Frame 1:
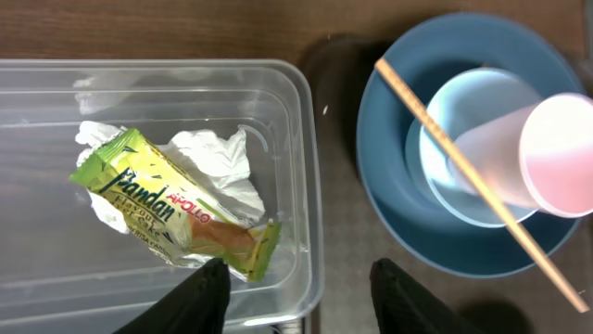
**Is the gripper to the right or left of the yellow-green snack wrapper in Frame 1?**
right

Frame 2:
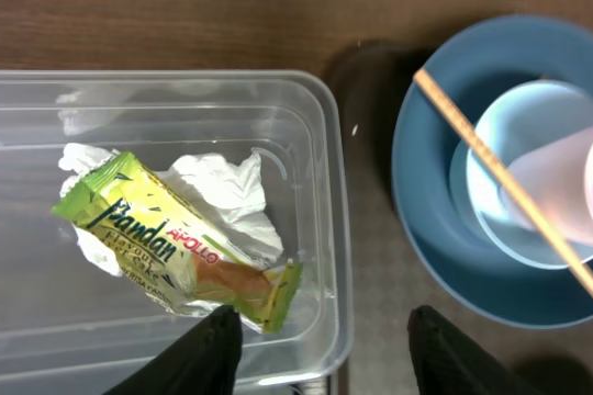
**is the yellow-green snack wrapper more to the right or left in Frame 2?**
left

